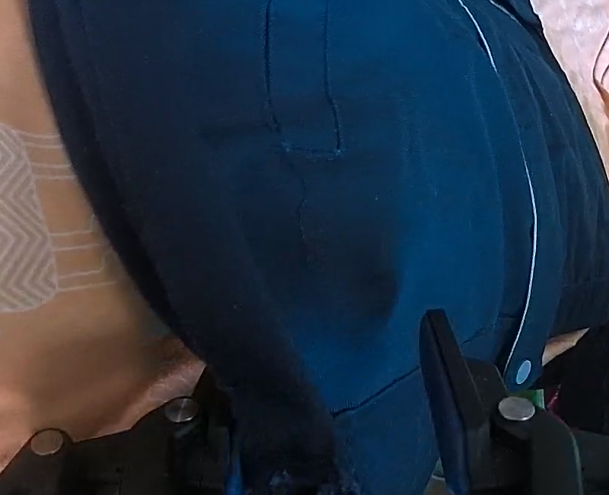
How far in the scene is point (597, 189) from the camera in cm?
37.3

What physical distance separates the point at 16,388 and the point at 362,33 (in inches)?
5.88

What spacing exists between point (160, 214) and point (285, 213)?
3.4 cm

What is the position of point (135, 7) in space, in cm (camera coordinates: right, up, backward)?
(-4.1, 5.5, -9.5)

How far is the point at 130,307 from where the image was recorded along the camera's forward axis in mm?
89

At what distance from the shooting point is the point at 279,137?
0.392ft

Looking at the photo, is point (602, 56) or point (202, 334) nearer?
point (202, 334)

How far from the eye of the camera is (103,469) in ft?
0.224

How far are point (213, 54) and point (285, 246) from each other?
0.051m

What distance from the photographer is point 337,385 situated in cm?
11.6

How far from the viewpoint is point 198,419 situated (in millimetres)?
78

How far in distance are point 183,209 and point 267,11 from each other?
0.070m

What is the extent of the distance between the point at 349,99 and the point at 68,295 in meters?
0.099

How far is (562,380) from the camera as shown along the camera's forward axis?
0.511 metres

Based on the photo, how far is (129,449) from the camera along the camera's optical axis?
0.226 ft

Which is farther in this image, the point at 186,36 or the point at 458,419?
the point at 186,36

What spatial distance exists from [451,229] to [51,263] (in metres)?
0.129

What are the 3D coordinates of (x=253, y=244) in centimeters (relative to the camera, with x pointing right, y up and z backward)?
(-1.2, 0.1, -10.6)

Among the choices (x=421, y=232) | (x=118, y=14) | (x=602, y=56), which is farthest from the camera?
(x=602, y=56)

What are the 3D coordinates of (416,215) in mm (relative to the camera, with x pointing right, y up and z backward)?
(35, 10, -146)

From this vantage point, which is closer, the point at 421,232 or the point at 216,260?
the point at 216,260

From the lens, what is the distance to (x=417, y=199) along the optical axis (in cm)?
14.9

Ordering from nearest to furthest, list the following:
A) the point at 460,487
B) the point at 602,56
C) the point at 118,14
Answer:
the point at 460,487 < the point at 118,14 < the point at 602,56
